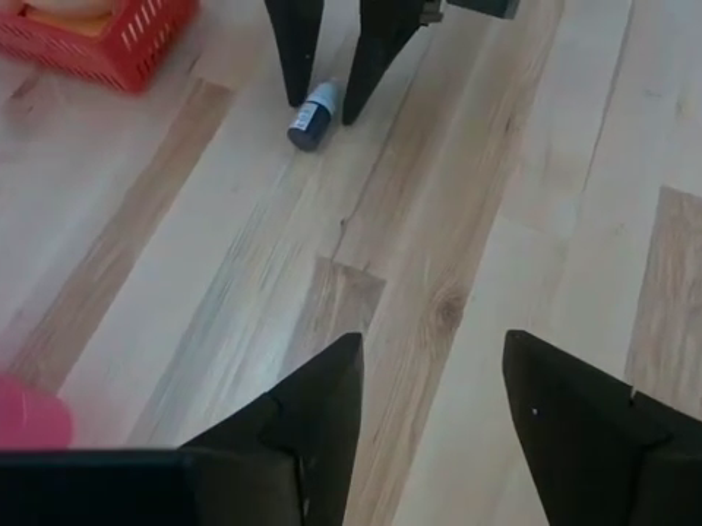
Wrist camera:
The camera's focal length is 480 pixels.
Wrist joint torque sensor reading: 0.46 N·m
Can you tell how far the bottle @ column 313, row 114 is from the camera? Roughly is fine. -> 28 cm
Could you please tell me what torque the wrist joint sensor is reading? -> 0.46 N·m
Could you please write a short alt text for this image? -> Black gripper fingers around a small bottle on a wood-plank surface.
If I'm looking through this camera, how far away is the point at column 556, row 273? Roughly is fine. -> 25 cm
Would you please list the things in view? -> Gripper fingers, small bottle, red basket, pink object, wood-plank surface
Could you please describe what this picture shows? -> A wrist camera's view shows its own dark gripper jaws in the foreground while another gripper's black fingers reach around a small dark bottle with a pale cap on a wood-plank surface, near a red basket and a pink object.
